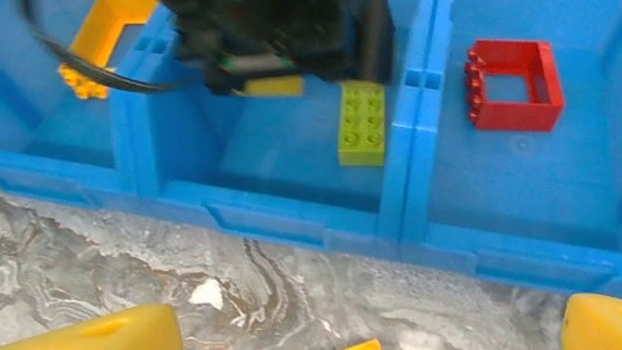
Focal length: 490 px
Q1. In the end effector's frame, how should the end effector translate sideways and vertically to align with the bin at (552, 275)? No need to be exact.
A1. Move 101 millimeters right and 110 millimeters down.

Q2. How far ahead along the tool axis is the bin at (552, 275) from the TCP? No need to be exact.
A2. Close to 139 millimeters.

